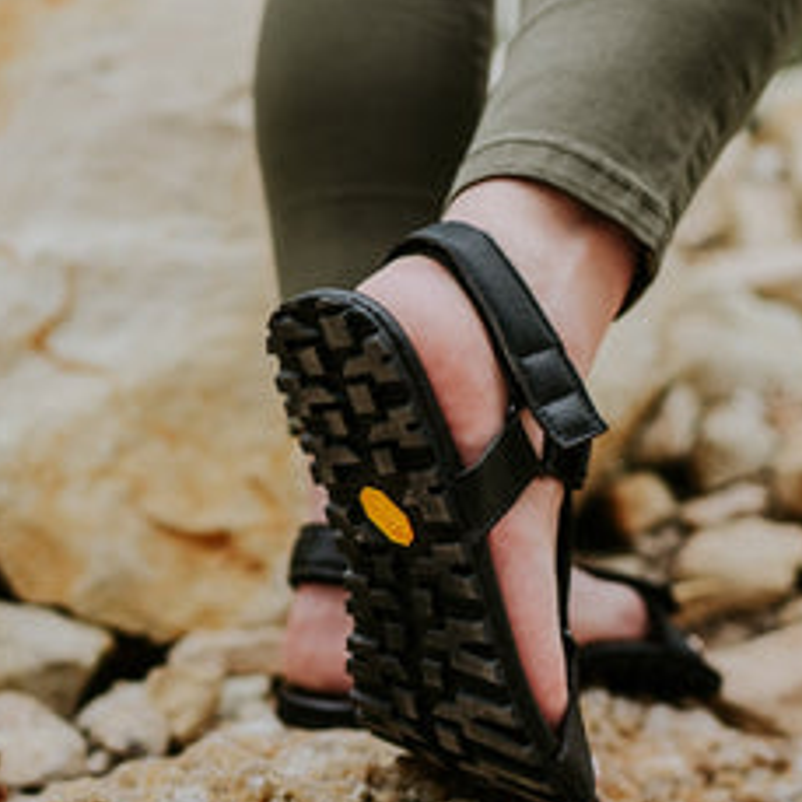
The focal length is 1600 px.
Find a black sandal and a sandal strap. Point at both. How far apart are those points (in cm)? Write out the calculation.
Black sandal: at (443, 523), depth ≈ 55.7 cm
Sandal strap: at (520, 341), depth ≈ 56.6 cm
Offset across the image ≈ 6.9 cm
Depth offset = 56.6 - 55.7 = 0.9 cm
Total distance = sqrt(offset across the image^2 + depth offset^2) = sqrt(6.9^2 + 0.9^2) = 7.0 cm
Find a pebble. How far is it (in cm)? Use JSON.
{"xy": [1, 653], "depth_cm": 83.6}
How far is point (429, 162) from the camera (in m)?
0.702
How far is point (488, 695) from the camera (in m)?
0.568
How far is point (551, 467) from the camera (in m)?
0.587
